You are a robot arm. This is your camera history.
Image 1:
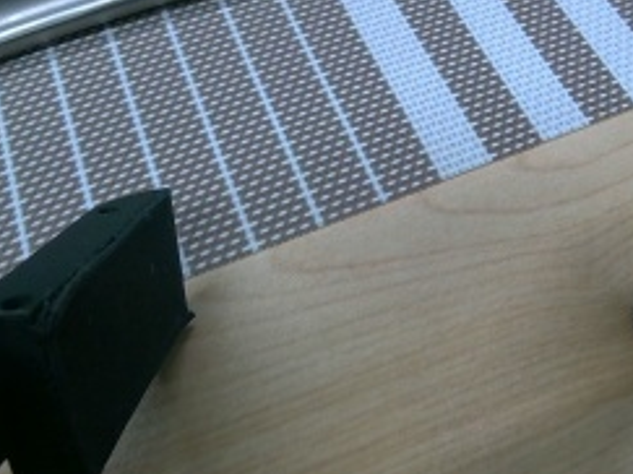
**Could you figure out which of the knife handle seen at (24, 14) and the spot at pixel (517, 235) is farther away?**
the knife handle seen at (24, 14)

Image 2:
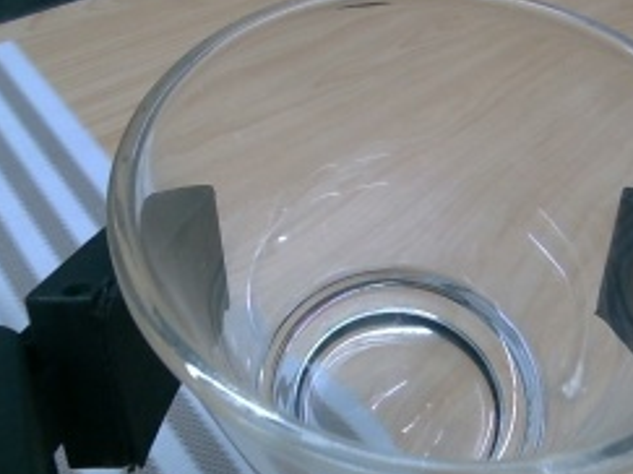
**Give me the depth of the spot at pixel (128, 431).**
3.3 in

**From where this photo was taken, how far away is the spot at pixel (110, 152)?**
12.9 in

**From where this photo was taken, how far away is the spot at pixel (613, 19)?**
16.6 in

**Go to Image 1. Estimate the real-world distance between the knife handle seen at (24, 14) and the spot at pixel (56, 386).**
3.7 in

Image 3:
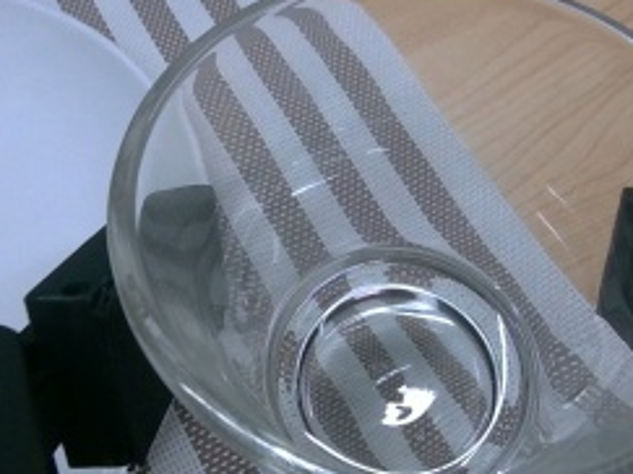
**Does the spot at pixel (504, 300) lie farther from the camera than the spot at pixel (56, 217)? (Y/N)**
N

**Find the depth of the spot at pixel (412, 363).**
5.9 in

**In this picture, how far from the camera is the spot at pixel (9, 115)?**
7.5 in

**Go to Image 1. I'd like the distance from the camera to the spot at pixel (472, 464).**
3.5 in

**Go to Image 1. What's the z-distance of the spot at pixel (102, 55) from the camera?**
5.1 in

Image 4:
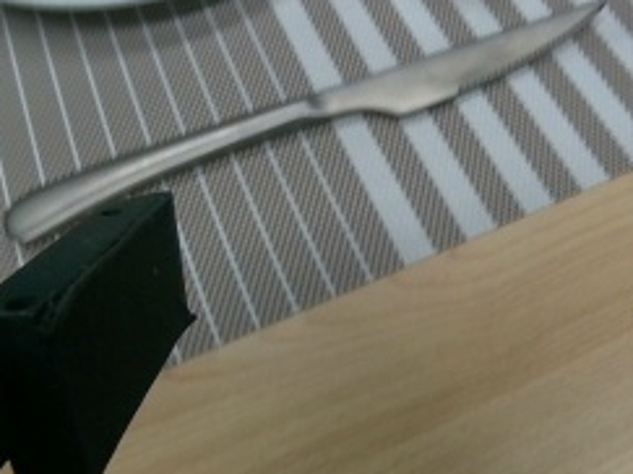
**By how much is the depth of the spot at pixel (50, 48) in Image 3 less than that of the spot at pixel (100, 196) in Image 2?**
4.6 in

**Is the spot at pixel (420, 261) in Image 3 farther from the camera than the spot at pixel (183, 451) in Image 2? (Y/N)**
N

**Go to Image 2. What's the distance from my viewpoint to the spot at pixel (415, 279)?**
6.2 in

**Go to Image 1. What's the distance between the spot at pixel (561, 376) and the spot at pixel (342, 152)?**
2.3 in

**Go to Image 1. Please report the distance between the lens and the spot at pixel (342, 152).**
4.5 in

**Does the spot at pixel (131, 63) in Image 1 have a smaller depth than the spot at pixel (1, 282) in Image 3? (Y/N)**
Y

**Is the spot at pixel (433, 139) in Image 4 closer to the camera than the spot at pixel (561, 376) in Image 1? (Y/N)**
N

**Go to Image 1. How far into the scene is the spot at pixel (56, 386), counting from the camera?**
2.6 in

